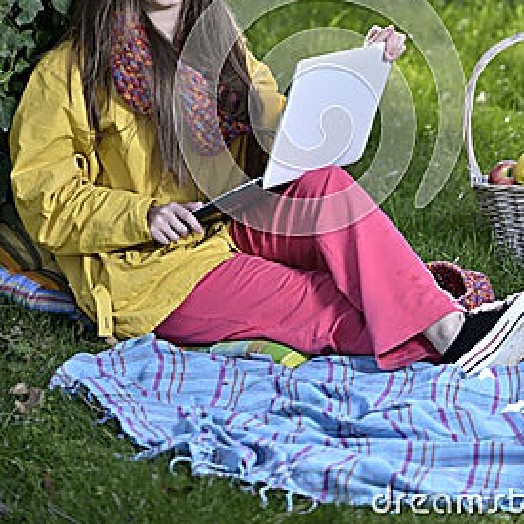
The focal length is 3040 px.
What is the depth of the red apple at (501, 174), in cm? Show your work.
Edge pixels: (488, 176), (514, 176)
True span ≈ 6.6 cm
Span in the image = 514 - 488 = 26 px
Depth = focal length × true span / span in the image = 3040 × 6.6 / 26 = 771.7 cm
